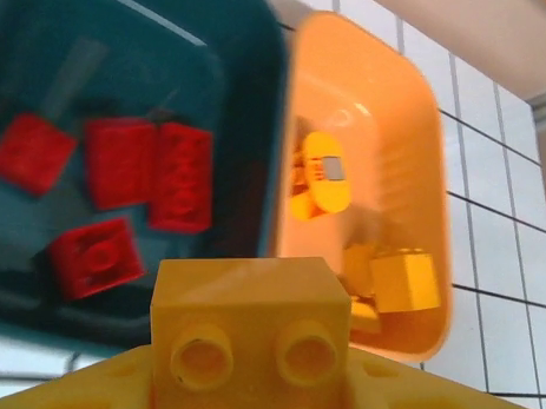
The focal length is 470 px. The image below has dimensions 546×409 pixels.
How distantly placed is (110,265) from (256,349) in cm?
16.8

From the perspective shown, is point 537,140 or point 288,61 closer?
point 288,61

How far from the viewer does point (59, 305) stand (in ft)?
0.794

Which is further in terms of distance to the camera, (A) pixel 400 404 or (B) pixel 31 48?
(B) pixel 31 48

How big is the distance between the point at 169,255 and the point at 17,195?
0.309 ft

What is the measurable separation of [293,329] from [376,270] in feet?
0.931

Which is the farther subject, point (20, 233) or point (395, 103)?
point (395, 103)

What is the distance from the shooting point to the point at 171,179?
27.8 cm

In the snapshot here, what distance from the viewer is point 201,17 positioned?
321mm

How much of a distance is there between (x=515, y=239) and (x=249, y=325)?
583 mm

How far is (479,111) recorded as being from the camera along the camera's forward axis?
23.66 inches

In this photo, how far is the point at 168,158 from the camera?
28.0cm

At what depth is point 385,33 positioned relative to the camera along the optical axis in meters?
0.510

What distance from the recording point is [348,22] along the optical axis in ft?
1.171

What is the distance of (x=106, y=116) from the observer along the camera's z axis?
285 mm

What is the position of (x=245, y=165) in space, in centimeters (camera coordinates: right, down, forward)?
(-1.7, -2.5, 29.5)

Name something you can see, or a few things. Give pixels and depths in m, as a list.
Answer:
- yellow brick (249, 317): 0.073 m

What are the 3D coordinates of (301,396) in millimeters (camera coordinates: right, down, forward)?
(5, 32, 77)
